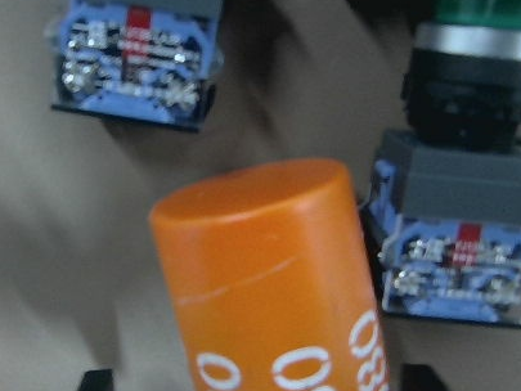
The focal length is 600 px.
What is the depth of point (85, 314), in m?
0.17
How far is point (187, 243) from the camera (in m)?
0.12
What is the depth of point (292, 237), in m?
0.11
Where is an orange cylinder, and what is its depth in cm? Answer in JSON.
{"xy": [260, 246], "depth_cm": 11.3}
